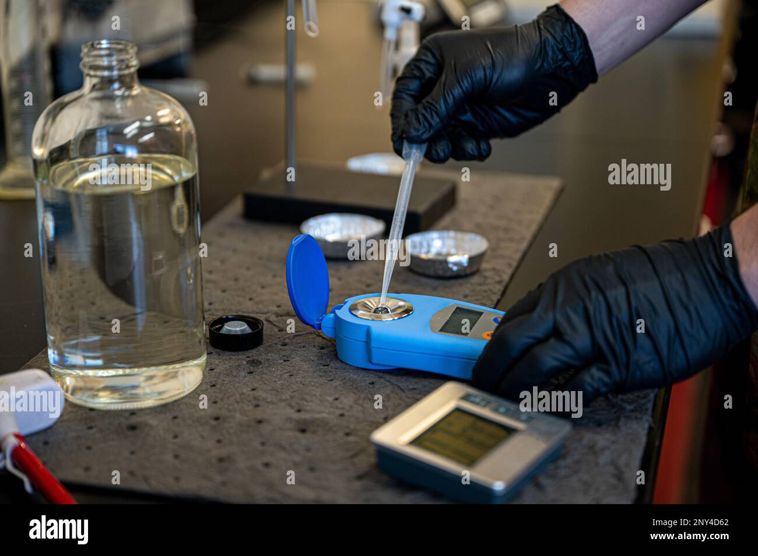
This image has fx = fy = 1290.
(1) I need the width of the glass bottle. Round it.
Solution: 8 centimetres
(2) What's the distance from my viewpoint to the black nitrile glove at (489, 84)? Round it.
Solution: 83 centimetres
(3) Estimate the physical length of the blue hinged lid from the picture. Round it.
Solution: 5 centimetres
(4) how long is the thing, the glass bottle
Round it.
Solution: 19 centimetres
(5) Need to know how long the aluminum weighing dish at (341, 231) is before moving on. Round it.
Solution: 6 centimetres
